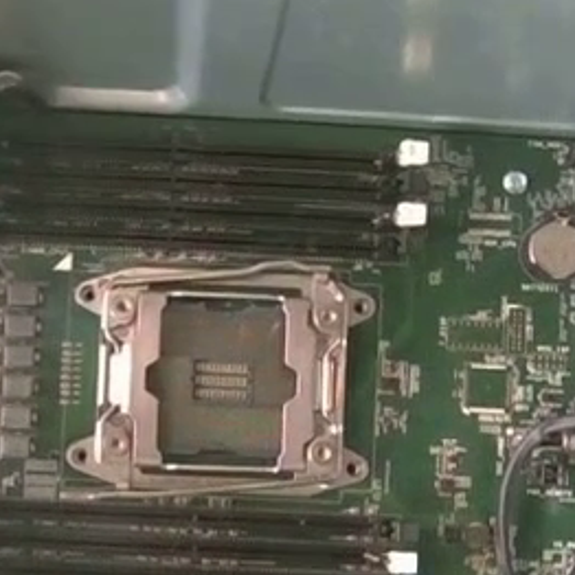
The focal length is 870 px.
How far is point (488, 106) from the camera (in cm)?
28.5
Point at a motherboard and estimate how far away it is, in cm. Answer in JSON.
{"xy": [172, 393], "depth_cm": 29.8}
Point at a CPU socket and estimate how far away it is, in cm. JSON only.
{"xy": [220, 387], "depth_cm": 29.8}
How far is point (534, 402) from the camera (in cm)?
30.2
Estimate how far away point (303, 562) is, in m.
0.297
